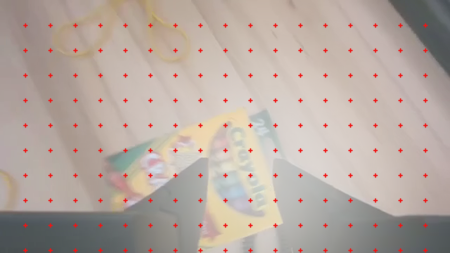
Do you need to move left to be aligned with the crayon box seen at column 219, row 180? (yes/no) yes
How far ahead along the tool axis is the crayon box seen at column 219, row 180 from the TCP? 1.7 centimeters
